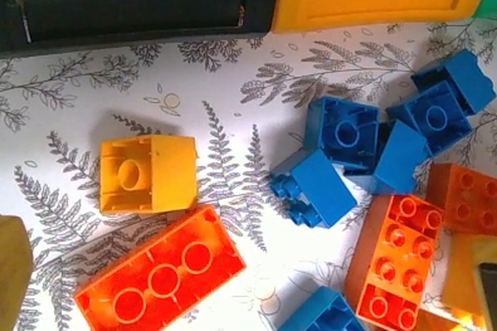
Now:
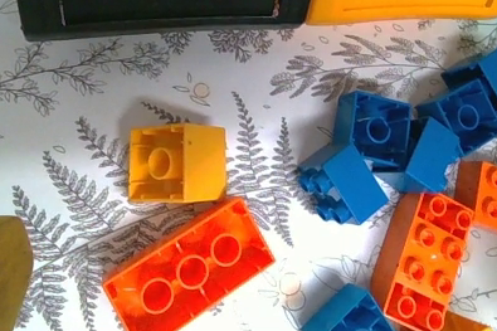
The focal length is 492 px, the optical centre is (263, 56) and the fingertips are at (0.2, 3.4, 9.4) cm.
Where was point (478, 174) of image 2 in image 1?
[448, 174]
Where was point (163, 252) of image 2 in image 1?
[134, 263]
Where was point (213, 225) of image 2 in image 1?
[184, 234]
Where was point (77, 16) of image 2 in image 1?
[43, 33]
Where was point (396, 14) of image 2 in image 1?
[363, 19]
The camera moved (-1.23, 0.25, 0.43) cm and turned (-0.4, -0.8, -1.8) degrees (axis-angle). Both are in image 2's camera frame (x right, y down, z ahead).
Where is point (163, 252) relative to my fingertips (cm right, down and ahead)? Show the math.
In image 1: (134, 263)
Lens distortion: small
With the camera's turn undone = (134, 263) rotated by (0.4, 0.8, 1.8) degrees = (135, 254)
Disparity in x = 135 − 163 = -28 px
Pixels from centre = 135 − 263 = -128 px
Depth = (focal length × move right − pixels from centre × move ahead) / disparity = (492 × (-1.23) − (-128) × 0.43) / (-28) = (-605.16 − (-55.04)) / (-28) = -550.12 / (-28) = 19.6 cm
Right of the camera = (x − centre x) × depth / focal length = (163 − 263) × 19.6 / 492 = -4.0 cm
Down from the camera = (y − centre y) × depth / focal length = (252 − 56) × 19.6 / 492 = 7.8 cm
From the fingertips = (right, down, depth) − fingertips = (-4.0, 7.8, 19.6) − (0.2, 3.4, 9.4) = (-4.2, 4.4, 10.2) cm
Between the fingers? no
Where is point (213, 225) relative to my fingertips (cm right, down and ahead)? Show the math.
In image 1: (184, 234)
Lens distortion: small
With the camera's turn undone = (184, 234) rotated by (0.4, 0.8, 1.8) degrees = (186, 227)
Disparity in x = 186 − 213 = -27 px
Pixels from centre = 186 − 263 = -77 px
Depth = (focal length × move right − pixels from centre × move ahead) / disparity = (492 × (-1.23) − (-77) × 0.43) / (-27) = (-605.16 − (-33.11)) / (-27) = -572.05 / (-27) = 21.2 cm
Right of the camera = (x − centre x) × depth / focal length = (213 − 263) × 21.2 / 492 = -2.2 cm
Down from the camera = (y − centre y) × depth / focal length = (225 − 56) × 21.2 / 492 = 7.3 cm
From the fingertips = (right, down, depth) − fingertips = (-2.2, 7.3, 21.2) − (0.2, 3.4, 9.4) = (-2.4, 3.9, 11.8) cm
Between the fingers? no
